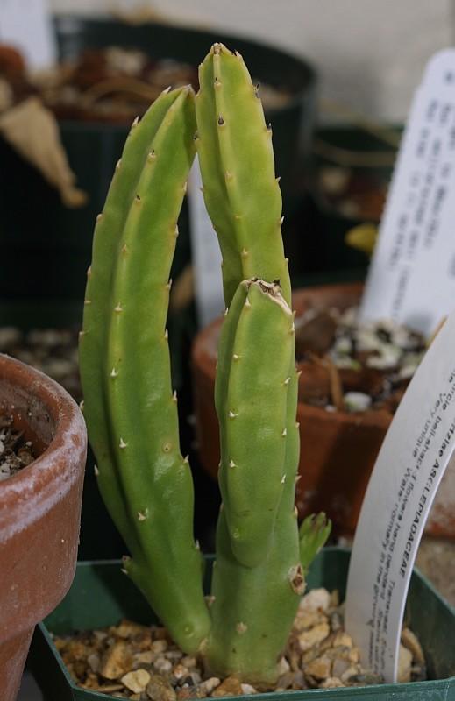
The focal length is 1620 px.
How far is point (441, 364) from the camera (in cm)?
31.6
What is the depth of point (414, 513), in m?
0.320
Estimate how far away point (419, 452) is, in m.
0.319
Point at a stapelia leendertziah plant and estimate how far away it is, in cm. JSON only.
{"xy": [238, 390], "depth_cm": 29.5}
